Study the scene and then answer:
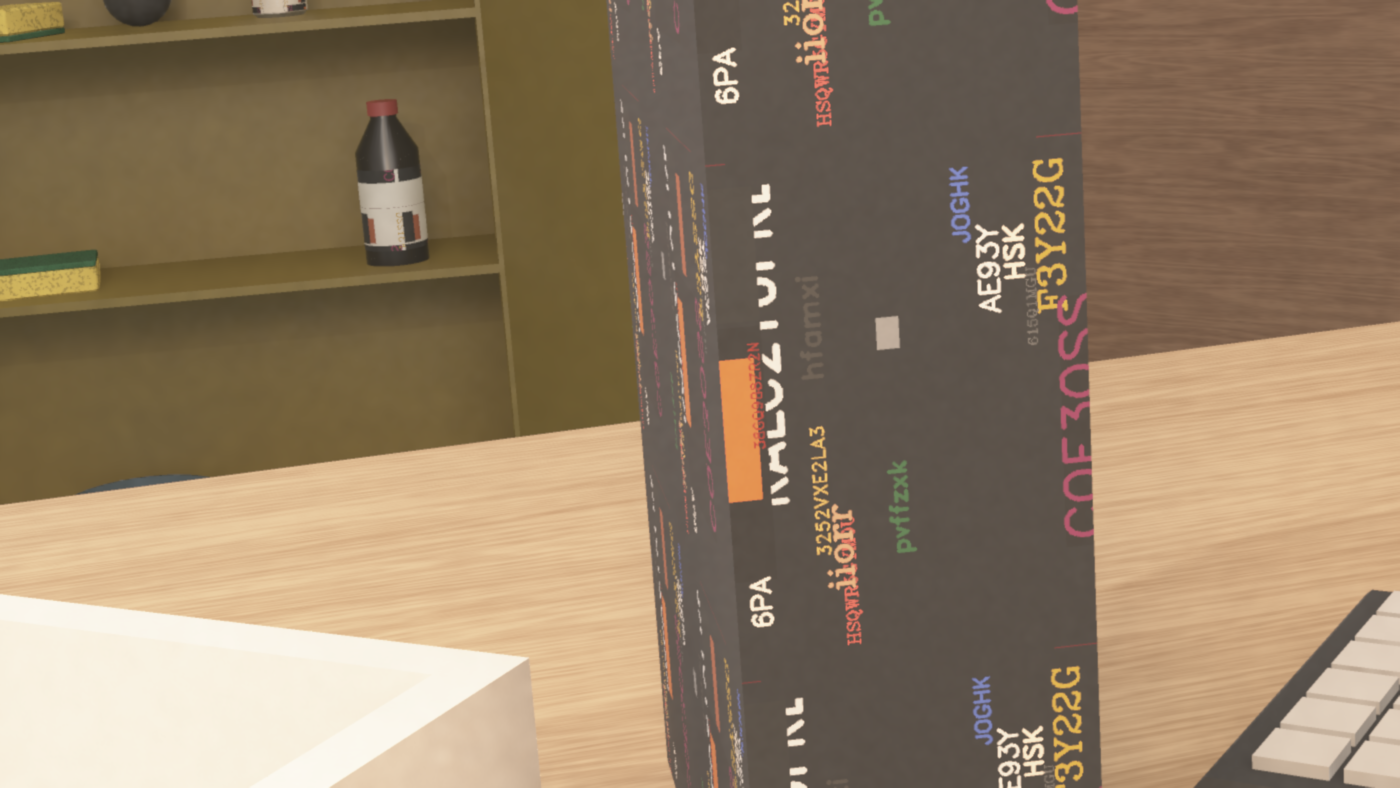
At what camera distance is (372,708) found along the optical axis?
38.6 cm

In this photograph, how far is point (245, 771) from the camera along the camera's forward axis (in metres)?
0.403

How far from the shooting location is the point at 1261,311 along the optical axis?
9.217 ft

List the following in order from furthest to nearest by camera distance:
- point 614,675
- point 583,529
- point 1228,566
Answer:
point 583,529, point 1228,566, point 614,675

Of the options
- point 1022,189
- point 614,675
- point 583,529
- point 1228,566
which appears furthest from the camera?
point 583,529

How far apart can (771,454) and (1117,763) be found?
0.642ft

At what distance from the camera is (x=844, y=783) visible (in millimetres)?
359

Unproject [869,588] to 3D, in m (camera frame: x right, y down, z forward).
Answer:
(0.027, 0.031, 0.352)

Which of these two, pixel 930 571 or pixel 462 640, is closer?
pixel 930 571

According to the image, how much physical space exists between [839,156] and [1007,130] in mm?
26

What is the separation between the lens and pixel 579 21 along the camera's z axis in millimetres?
1917

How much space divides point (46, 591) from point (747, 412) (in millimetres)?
410

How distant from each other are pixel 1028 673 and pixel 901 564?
2.9 centimetres

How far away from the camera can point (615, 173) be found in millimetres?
1910

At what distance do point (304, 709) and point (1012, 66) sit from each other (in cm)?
16.7

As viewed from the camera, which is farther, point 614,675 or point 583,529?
point 583,529

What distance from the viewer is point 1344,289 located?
2733mm

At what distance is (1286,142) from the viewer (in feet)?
8.980

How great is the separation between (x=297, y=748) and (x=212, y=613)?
0.889 feet

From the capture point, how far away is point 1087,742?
0.363 metres

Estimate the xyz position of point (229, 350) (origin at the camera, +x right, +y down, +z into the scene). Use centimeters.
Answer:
(-49.0, -4.5, 232.1)

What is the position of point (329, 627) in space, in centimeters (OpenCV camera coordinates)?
(-10.6, 6.7, 63.7)

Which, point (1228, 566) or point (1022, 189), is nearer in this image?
point (1022, 189)
